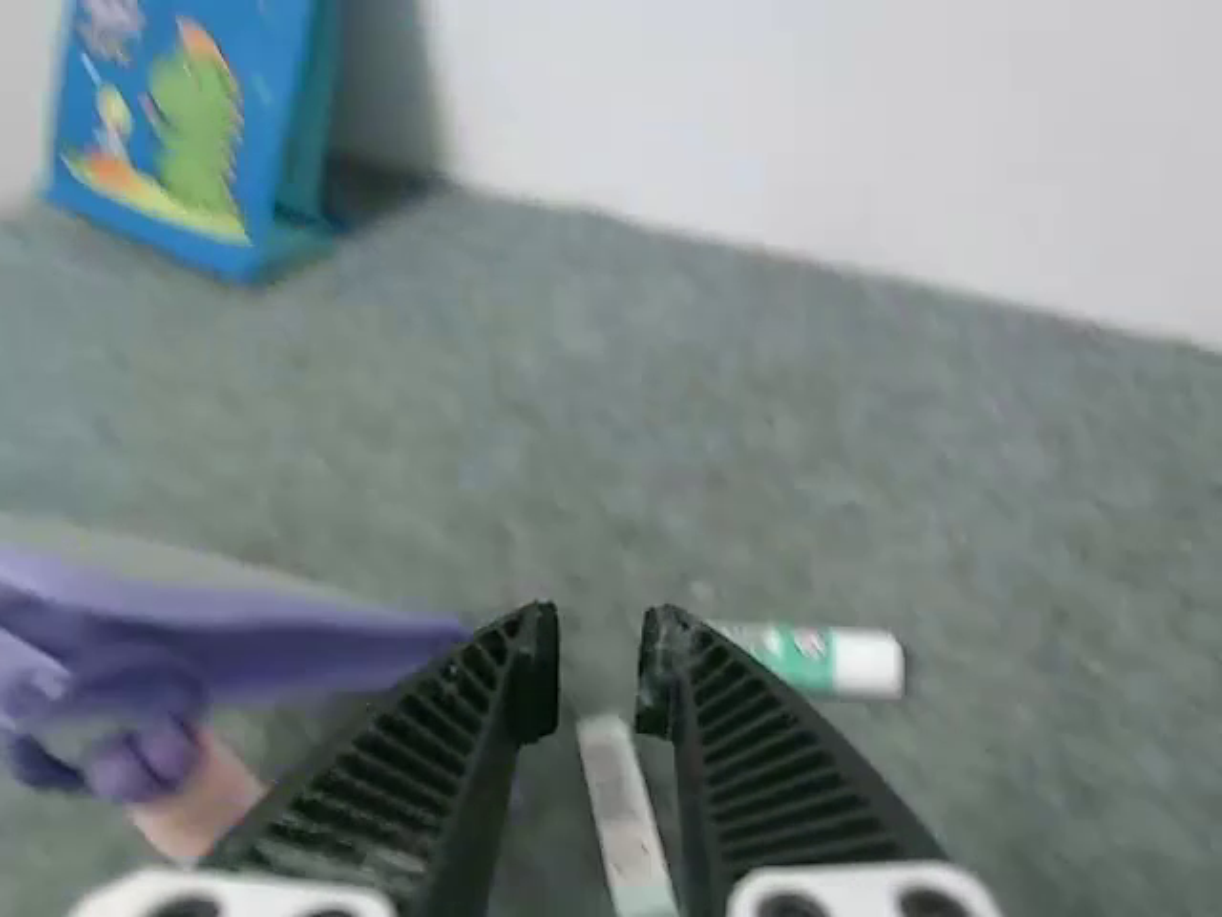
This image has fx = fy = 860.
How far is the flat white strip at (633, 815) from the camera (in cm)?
24.8
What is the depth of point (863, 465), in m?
0.368
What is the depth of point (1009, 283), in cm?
44.0
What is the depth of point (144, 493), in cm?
37.8
